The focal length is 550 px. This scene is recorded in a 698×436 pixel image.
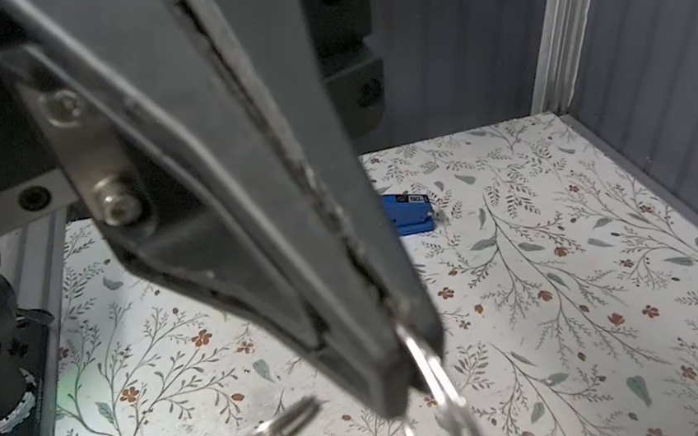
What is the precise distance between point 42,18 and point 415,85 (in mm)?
781

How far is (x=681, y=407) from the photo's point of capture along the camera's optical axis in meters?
0.447

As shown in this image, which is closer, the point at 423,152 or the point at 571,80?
the point at 423,152

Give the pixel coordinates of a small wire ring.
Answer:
[450,397]

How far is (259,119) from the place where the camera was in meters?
0.071

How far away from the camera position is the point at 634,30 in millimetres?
728

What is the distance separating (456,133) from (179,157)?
0.854 m

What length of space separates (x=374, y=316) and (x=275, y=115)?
2.7 cm

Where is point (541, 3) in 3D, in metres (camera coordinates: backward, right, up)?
(-0.820, 0.292, 0.301)

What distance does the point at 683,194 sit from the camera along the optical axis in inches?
27.46

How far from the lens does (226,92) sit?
2.81 inches

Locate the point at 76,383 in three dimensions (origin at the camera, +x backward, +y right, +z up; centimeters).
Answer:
(-53.5, -24.3, -14.3)

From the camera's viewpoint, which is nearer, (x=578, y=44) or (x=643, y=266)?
(x=643, y=266)

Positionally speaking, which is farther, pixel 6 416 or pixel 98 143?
pixel 6 416

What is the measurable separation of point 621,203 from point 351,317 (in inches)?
27.77

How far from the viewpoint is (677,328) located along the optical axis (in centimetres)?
51.3

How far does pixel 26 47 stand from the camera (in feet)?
0.286

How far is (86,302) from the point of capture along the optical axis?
0.616 meters
